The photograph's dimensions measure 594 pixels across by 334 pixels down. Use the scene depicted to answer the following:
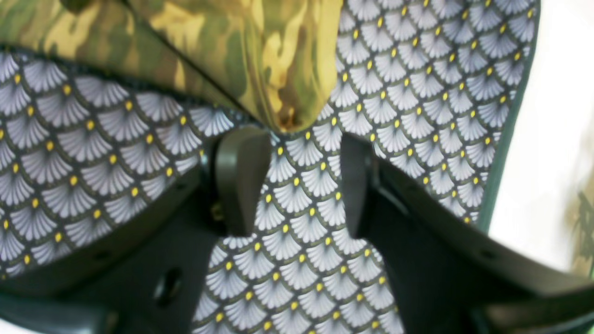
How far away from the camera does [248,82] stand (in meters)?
0.164

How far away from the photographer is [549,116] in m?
0.272

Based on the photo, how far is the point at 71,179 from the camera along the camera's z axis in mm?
174

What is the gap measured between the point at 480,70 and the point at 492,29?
0.043 metres

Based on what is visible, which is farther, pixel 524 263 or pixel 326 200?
pixel 326 200

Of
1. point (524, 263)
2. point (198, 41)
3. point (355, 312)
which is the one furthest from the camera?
point (355, 312)

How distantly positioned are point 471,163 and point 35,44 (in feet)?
1.186

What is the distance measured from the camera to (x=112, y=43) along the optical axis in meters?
0.169

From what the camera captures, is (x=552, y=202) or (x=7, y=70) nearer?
(x=7, y=70)

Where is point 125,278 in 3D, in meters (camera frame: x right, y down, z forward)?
(-0.036, 0.023, 0.053)

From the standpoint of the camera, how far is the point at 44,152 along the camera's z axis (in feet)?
0.560

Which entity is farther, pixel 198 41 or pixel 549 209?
pixel 549 209

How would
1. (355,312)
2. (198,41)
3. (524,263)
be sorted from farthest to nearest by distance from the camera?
(355,312) → (198,41) → (524,263)

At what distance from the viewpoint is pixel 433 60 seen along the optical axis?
0.237 meters

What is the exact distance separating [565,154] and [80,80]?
46.3 centimetres

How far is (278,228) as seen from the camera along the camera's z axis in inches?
8.22

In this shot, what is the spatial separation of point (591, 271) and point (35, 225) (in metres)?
0.542

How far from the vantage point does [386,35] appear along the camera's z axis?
0.226 meters

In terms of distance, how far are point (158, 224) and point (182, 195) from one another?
0.044ft

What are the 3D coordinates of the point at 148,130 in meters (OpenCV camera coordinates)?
(-0.108, -0.027, 0.183)

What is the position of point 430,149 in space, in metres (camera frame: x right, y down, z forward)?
(0.124, -0.017, 0.237)

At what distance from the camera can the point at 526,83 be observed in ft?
0.862

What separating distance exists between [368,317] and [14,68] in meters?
0.330
